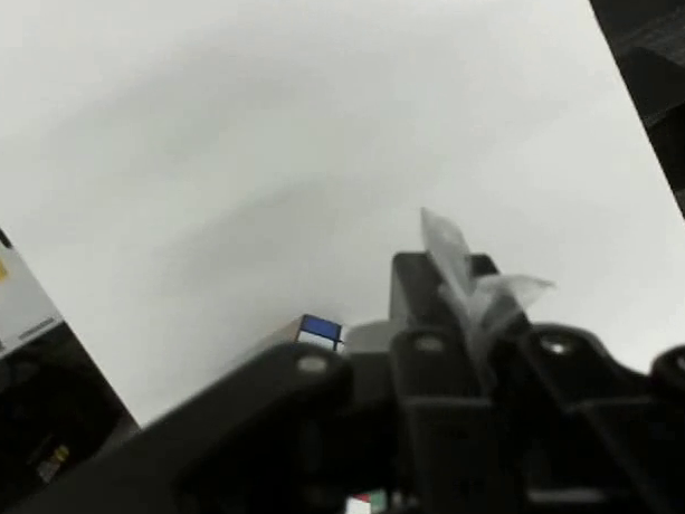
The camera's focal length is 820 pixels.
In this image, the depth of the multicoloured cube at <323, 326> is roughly 41 centimetres.
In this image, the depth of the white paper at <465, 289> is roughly 16 centimetres.
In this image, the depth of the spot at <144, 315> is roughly 42 centimetres.
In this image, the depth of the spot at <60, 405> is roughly 111 centimetres.
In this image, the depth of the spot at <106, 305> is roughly 42 centimetres.
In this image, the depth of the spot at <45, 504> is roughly 9 centimetres.
